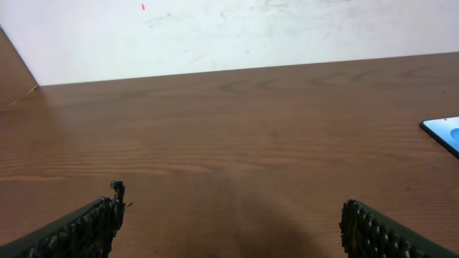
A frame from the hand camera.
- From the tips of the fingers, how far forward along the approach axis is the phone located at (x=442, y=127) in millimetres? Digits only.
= 233
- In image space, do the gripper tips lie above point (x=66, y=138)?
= no
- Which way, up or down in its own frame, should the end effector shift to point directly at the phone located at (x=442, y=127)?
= down
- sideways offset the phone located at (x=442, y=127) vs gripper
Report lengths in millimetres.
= right 308
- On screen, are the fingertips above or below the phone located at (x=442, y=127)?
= below
